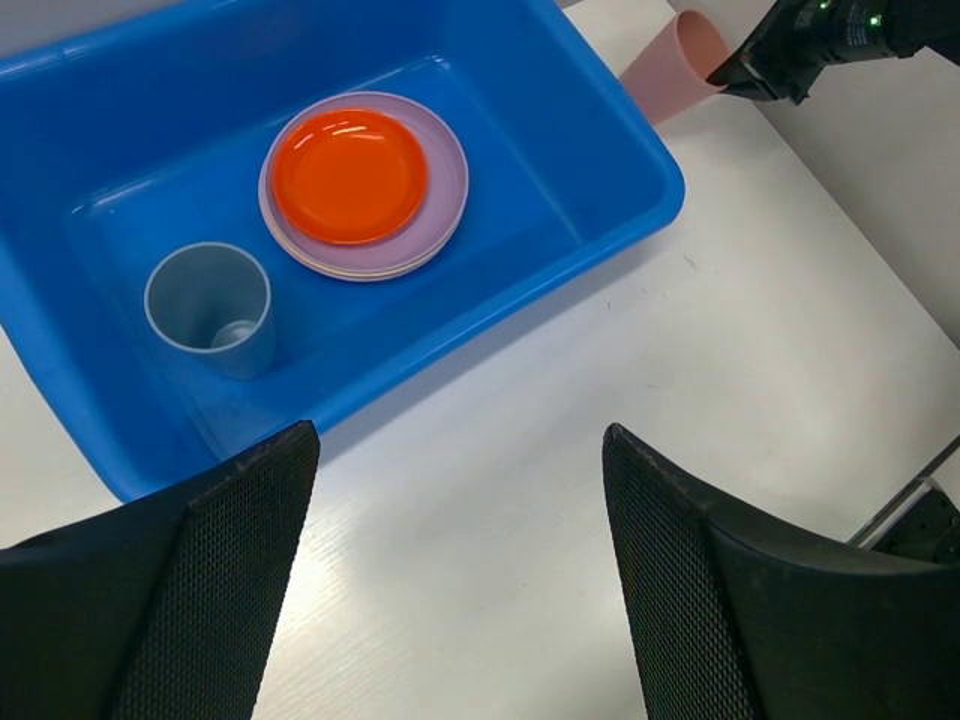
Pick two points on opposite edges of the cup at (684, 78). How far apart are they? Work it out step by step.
Physical size ≈ 8.2 cm
Edge pixels: (655, 36), (701, 101)
Size in the image = √((701 - 655)² + (101 - 36)²) = 80 px
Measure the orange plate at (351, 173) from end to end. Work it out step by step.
Physical size ≈ 15.1 cm
Edge pixels: (272, 177), (428, 177)
Size in the image = 428 - 272 = 156 px
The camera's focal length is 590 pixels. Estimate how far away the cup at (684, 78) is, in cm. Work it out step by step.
Distance = focal length × physical size / size in the image = 590 × 8.2 / 80 = 60.5 cm
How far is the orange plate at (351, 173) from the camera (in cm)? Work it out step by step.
Distance = focal length × physical size / size in the image = 590 × 15.1 / 156 = 57.1 cm
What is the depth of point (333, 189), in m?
0.583
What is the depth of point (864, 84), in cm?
66.3
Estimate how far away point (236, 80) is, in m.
0.554
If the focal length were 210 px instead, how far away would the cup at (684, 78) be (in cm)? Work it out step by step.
Distance = focal length × physical size / size in the image = 210 × 8.2 / 80 = 21.5 cm
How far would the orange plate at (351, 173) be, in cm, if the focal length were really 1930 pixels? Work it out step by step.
Distance = focal length × physical size / size in the image = 1930 × 15.1 / 156 = 186.8 cm
